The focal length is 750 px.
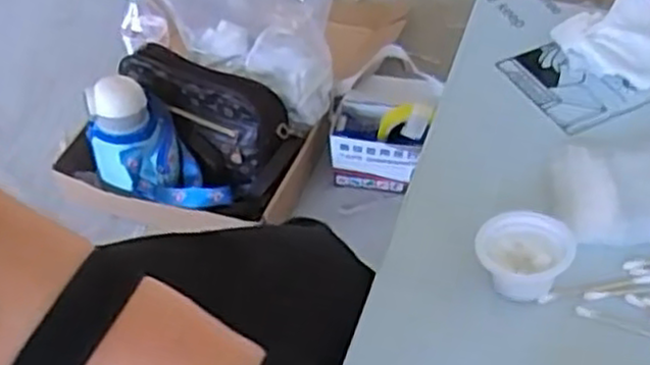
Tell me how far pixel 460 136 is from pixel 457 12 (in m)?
0.862

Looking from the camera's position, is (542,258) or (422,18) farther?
(422,18)

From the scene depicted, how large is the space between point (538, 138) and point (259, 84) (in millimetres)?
597

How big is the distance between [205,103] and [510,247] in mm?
683

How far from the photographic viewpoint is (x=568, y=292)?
16.50 inches

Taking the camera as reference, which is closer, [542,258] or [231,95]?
[542,258]

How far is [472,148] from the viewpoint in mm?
506

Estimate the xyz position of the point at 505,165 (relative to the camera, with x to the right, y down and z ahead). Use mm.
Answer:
(120, -11, 488)

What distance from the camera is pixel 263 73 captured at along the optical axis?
1.057m

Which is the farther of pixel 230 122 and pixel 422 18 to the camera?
pixel 422 18

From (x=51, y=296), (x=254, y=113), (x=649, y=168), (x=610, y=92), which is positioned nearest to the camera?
(x=51, y=296)

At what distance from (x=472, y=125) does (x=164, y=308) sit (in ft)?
0.982

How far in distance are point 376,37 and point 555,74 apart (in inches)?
31.88

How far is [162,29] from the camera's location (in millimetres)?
1169

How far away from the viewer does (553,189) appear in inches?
18.31

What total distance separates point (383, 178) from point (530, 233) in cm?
66.5

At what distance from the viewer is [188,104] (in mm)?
1044

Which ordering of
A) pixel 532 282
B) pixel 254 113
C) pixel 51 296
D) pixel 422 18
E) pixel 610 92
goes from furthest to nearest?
pixel 422 18
pixel 254 113
pixel 610 92
pixel 532 282
pixel 51 296

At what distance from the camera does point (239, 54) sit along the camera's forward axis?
3.522 ft

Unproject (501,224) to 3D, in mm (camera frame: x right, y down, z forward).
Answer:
(103, 25, 426)

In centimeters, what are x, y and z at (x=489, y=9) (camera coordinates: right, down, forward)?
(13.8, -14.4, 62.5)

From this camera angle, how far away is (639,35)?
0.540m

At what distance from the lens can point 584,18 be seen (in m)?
0.551
